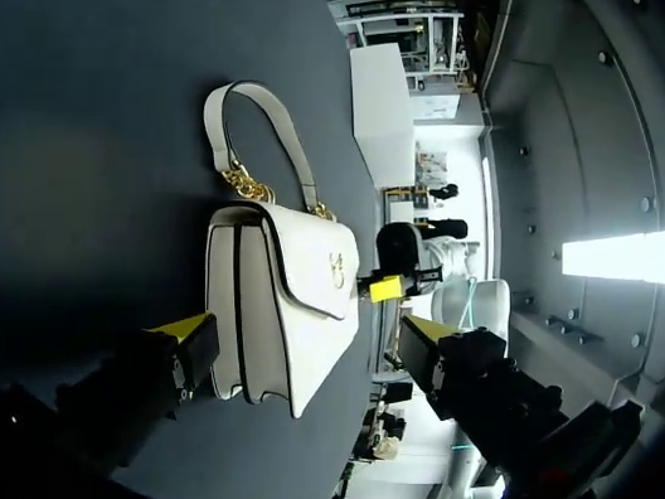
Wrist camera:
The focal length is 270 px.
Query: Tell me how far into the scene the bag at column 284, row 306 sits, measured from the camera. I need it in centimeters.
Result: Roughly 14.4 centimeters
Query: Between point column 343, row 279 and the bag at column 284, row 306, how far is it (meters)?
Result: Roughly 0.113 meters
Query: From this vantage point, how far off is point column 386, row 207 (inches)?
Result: Roughly 55.6 inches
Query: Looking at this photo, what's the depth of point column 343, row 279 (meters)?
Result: Roughly 0.251 meters
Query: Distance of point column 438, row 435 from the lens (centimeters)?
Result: Roughly 447.6 centimeters
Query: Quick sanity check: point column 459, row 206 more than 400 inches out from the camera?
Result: No
